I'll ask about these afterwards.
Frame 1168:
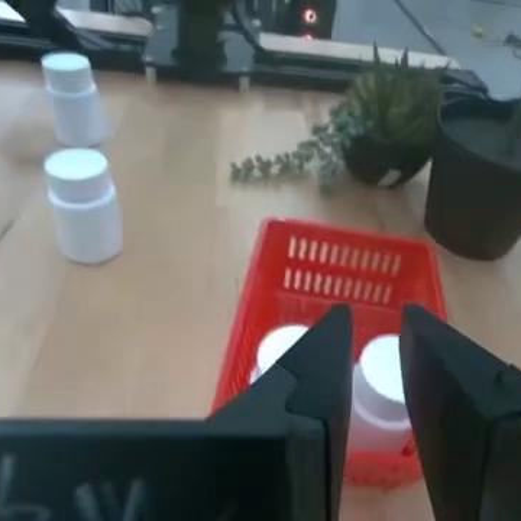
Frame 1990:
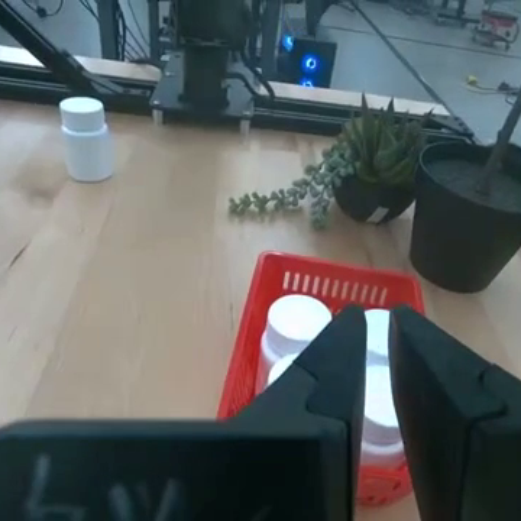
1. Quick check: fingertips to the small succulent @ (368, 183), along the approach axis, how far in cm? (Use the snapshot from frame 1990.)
33.7
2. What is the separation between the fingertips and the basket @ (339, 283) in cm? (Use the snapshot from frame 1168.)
21.9
